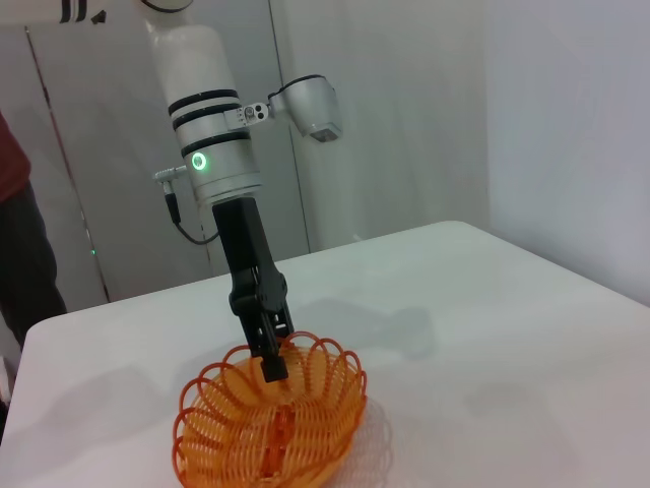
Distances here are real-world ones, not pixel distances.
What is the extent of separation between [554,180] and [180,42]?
482 mm

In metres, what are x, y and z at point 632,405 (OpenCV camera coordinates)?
(0.237, 0.126, 0.490)

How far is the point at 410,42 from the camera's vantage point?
111.9 centimetres

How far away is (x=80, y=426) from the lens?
1.791 feet

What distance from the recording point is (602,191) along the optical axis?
26.39 inches

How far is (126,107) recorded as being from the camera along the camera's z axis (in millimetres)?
1761

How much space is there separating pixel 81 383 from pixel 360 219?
1042 millimetres

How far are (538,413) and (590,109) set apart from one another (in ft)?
1.130

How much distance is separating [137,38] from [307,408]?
1.525 meters

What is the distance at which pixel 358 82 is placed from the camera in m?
1.389

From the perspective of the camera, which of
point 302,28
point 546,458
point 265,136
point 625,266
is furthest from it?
point 265,136

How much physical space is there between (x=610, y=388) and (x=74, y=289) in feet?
5.532

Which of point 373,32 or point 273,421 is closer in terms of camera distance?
point 273,421

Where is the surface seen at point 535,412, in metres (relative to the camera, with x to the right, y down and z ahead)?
(0.163, 0.133, 0.496)

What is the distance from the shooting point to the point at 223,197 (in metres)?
0.453

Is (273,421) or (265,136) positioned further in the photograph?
(265,136)

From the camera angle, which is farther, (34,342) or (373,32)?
(373,32)

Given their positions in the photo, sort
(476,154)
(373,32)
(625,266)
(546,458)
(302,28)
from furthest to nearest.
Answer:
(302,28) > (373,32) > (476,154) > (625,266) > (546,458)

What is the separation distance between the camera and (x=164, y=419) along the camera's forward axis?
541 millimetres

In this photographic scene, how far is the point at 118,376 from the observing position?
24.36 inches

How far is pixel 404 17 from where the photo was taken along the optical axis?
1.123m

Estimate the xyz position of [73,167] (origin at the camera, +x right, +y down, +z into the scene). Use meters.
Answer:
(-0.730, -0.222, 1.755)

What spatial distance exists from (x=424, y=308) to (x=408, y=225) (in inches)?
24.54
